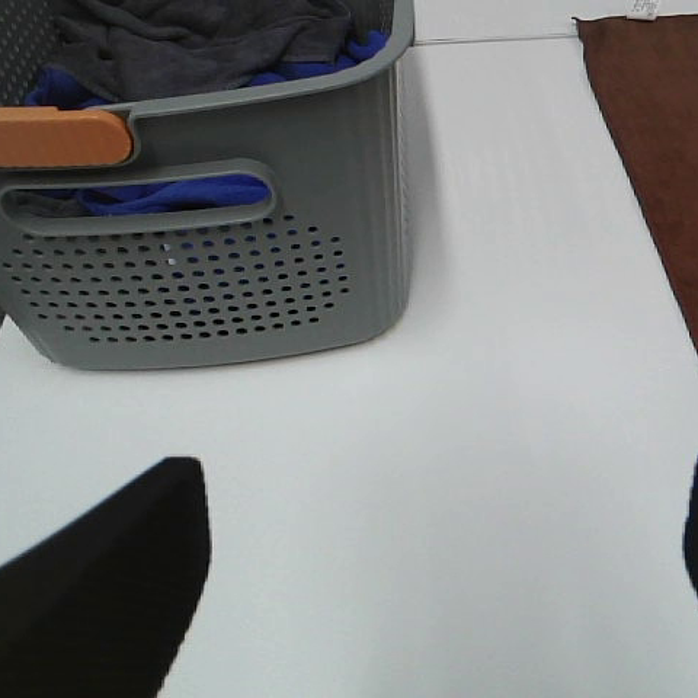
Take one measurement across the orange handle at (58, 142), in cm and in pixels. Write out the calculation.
Actual span ≈ 2.4 cm
Edges: (58, 109), (58, 167)
Span in the image = 167 − 109 = 58 px
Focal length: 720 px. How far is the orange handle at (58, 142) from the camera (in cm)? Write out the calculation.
Distance = focal length × actual span / span in the image = 720 × 2.4 / 58 = 29.8 cm
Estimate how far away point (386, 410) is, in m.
0.422
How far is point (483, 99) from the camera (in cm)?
63.2
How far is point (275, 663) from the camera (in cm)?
33.4
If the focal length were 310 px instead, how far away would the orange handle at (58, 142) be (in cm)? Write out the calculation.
Distance = focal length × actual span / span in the image = 310 × 2.4 / 58 = 12.8 cm
